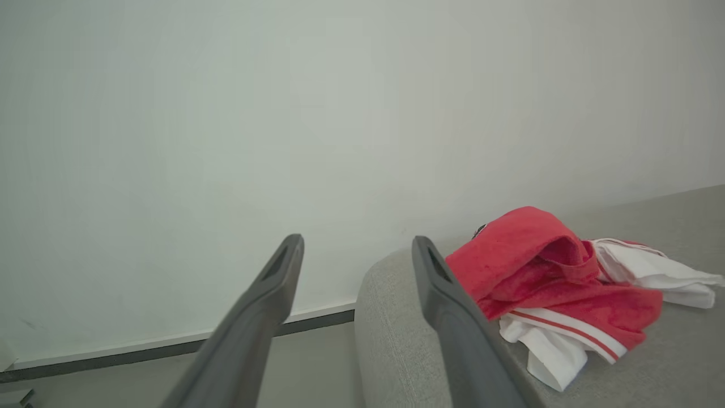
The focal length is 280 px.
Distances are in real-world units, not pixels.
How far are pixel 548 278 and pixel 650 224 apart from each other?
1.002ft

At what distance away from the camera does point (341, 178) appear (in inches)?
26.11

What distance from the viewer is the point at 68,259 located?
2.109 feet

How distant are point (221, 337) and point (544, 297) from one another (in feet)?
0.884

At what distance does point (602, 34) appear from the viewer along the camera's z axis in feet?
1.999

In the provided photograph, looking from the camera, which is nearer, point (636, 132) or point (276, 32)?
point (276, 32)

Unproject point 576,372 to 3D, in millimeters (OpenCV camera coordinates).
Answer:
(179, 120, 221)

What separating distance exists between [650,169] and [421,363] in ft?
3.164

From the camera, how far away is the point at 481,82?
62.0cm

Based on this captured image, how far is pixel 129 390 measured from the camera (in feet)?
2.265

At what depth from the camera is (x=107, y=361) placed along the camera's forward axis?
75.2cm

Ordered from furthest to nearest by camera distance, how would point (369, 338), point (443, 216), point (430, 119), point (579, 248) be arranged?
point (443, 216)
point (430, 119)
point (369, 338)
point (579, 248)

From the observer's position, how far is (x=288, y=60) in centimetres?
55.9

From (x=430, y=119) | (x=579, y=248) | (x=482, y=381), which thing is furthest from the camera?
(x=430, y=119)

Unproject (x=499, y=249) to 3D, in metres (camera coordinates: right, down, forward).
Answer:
(0.129, 0.020, 0.254)

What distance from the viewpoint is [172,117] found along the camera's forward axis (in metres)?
0.569

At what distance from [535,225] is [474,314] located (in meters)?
0.210

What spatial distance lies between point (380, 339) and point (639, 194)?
0.939 m

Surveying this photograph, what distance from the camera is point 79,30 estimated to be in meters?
0.488

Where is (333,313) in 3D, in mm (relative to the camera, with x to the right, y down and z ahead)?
(-77, 245, 790)

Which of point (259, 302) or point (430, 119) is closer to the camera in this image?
point (259, 302)

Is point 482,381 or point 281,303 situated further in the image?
point 281,303

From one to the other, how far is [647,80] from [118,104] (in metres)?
1.236
